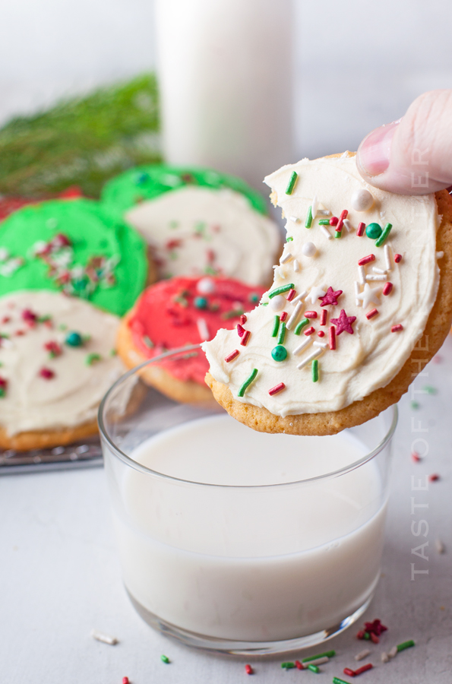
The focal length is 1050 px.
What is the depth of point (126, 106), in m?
0.585
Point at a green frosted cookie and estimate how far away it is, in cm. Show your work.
Pixel: (169, 181)
Endpoints: (104, 187), (254, 190)
Size in the image = sqrt((254 - 104)^2 + (190 - 187)^2) = 150 px
Actual size ≈ 7.5 cm
Depth = focal length * actual size / size in the image = 1050 * 7.5 / 150 = 52.5 cm
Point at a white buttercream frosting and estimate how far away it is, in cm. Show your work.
Pixel: (337, 272)
Endpoints: (280, 413), (387, 192)
Size in the image = sqrt((387 - 280)^2 + (413 - 192)^2) = 246 px
Actual size ≈ 6.5 cm
Depth = focal length * actual size / size in the image = 1050 * 6.5 / 246 = 27.7 cm
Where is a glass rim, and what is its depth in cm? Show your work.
Pixel: (222, 486)
Endpoints: (97, 417), (368, 460)
Size in the image = sqrt((368 - 97)^2 + (460 - 417)^2) = 274 px
Actual size ≈ 8.0 cm
Depth = focal length * actual size / size in the image = 1050 * 8.0 / 274 = 30.7 cm
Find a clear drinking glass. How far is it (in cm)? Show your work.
Pixel: (241, 519)
Endpoints: (102, 441), (373, 590)
Size in the image = sqrt((373 - 102)^2 + (590 - 441)^2) = 309 px
Actual size ≈ 9.0 cm
Depth = focal length * actual size / size in the image = 1050 * 9.0 / 309 = 30.6 cm
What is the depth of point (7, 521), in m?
0.371
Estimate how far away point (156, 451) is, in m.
0.337
